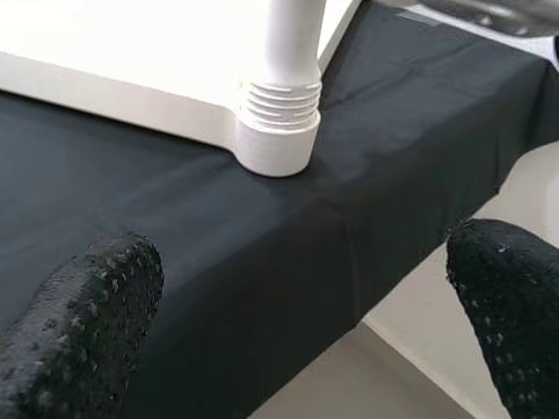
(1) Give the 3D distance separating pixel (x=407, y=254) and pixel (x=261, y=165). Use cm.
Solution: 14.9 cm or so.
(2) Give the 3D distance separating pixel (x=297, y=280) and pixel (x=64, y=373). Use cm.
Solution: 20.7 cm or so.
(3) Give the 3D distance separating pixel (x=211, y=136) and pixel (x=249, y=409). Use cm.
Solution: 16.2 cm or so.
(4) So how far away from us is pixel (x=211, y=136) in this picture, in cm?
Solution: Pixel (x=211, y=136) sits about 29.8 cm away.
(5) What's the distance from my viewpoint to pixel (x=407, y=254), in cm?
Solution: It's roughly 36.3 cm from the lens.
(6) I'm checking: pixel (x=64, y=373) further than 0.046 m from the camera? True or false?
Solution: True
